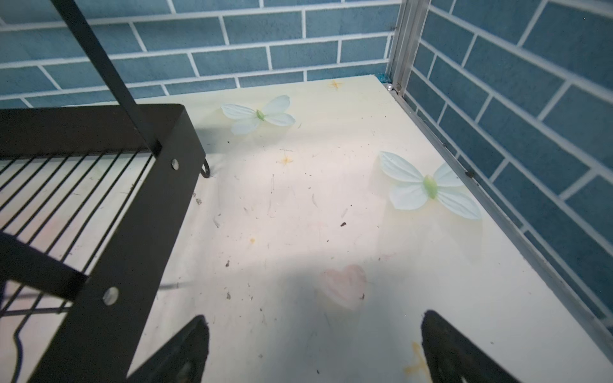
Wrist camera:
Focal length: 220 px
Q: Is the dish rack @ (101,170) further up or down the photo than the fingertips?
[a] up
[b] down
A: a
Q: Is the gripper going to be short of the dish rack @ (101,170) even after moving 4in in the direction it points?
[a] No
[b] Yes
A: b
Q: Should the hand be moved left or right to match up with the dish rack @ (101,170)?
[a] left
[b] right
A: a
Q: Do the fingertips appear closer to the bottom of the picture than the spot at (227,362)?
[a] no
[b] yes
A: a
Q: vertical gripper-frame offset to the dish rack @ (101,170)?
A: Up by 0.2in
